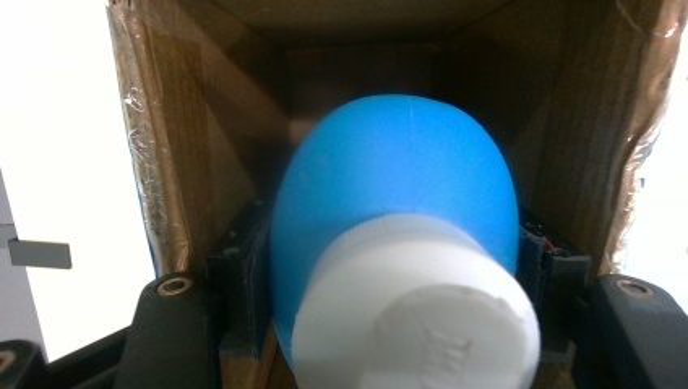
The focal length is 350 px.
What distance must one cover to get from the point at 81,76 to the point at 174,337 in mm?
255

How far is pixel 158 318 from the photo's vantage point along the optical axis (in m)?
0.060

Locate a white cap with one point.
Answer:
[417, 313]

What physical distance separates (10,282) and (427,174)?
0.362 metres

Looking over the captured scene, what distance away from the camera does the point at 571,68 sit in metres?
0.087

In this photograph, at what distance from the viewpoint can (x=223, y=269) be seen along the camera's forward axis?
0.230ft

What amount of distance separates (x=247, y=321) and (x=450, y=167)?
0.053 metres

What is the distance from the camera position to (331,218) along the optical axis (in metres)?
0.072

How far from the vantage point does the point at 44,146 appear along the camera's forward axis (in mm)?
252

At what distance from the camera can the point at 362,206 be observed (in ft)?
0.231

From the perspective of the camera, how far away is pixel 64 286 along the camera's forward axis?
0.282 metres

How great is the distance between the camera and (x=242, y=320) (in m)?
0.073

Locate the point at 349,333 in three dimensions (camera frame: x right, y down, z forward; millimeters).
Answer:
(1, 21, 54)

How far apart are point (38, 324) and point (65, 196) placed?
121 millimetres

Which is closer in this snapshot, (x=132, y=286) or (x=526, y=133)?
(x=526, y=133)

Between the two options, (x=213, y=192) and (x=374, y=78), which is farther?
(x=374, y=78)

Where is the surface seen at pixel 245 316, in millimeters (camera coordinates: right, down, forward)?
(-21, 25, 73)

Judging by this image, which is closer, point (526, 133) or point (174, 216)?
point (174, 216)
